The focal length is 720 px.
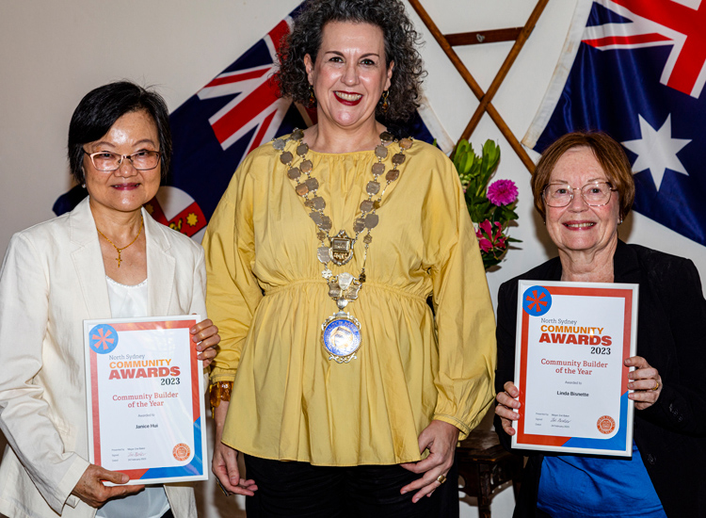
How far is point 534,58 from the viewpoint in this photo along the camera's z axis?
2.82 metres

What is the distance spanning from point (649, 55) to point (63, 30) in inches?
106

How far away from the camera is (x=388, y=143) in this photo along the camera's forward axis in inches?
73.6

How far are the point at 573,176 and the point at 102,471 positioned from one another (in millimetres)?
1322

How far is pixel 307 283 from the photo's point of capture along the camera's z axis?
1.77 meters

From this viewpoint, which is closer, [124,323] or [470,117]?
[124,323]

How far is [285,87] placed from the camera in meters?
2.02

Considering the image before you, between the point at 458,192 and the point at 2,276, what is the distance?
3.61ft

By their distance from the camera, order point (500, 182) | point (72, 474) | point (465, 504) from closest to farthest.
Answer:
point (72, 474) < point (500, 182) < point (465, 504)

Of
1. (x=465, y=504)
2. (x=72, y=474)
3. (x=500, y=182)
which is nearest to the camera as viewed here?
(x=72, y=474)

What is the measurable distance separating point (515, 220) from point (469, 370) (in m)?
1.28

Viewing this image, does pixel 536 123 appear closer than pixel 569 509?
No

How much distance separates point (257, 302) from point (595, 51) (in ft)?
5.44

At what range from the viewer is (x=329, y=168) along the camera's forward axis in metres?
1.82

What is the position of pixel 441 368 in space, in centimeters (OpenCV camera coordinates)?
(22, 27, 177)

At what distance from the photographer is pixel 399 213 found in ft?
5.76

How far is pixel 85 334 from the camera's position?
1576 mm

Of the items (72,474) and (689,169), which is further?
(689,169)

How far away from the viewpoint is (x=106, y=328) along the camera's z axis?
1597 millimetres

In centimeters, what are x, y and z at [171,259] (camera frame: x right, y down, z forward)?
(-46, 0, 183)

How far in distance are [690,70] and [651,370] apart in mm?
1412

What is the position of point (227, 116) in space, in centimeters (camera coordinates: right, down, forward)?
(-56, -64, 322)

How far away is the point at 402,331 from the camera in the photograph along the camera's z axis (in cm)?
174
